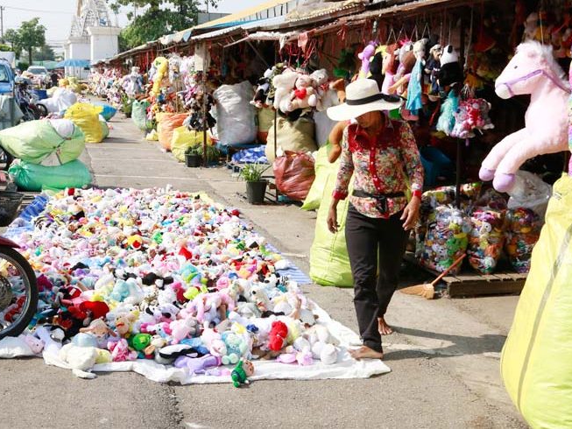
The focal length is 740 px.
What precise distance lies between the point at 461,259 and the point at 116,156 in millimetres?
11349

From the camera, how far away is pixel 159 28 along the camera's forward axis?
155ft

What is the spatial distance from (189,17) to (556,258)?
4560 centimetres

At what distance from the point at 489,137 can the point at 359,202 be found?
338 centimetres

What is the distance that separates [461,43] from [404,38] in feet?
3.00

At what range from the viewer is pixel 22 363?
15.3ft

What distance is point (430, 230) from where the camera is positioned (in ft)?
22.0

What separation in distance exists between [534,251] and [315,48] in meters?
7.08

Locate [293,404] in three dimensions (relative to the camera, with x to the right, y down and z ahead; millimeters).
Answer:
(45, 1110, 4319)

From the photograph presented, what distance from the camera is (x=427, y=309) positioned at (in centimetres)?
625

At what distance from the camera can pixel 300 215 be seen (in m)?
10.3

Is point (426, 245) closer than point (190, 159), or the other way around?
point (426, 245)

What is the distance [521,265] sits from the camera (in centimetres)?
677

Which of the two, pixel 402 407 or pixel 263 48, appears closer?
pixel 402 407

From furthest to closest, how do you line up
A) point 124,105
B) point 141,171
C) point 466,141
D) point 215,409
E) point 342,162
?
1. point 124,105
2. point 141,171
3. point 466,141
4. point 342,162
5. point 215,409

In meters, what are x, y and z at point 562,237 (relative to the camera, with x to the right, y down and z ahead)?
(1.38, 0.12, 3.74)

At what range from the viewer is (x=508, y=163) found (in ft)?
17.4

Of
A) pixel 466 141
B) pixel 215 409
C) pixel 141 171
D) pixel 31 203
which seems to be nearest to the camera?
pixel 215 409

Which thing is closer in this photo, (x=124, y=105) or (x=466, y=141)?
(x=466, y=141)

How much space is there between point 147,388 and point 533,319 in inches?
88.5

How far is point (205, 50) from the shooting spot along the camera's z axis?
1487 cm

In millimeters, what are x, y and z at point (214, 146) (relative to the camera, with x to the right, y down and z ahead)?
(-1553, -1466, 15859)

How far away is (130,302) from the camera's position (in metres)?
5.48
